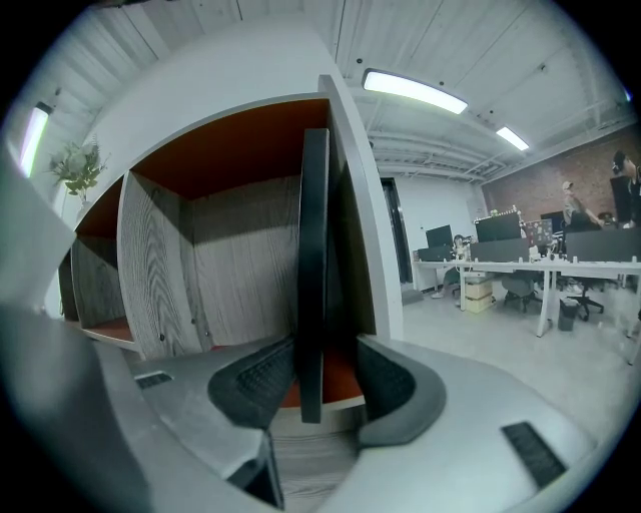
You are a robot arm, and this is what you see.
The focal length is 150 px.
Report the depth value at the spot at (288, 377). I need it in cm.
8.8 cm

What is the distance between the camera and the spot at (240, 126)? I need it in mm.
110 mm

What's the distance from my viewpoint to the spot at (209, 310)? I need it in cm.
21.3 cm

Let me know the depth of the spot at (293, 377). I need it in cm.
9.4 cm

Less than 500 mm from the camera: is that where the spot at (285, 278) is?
Yes

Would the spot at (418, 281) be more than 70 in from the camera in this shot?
Yes

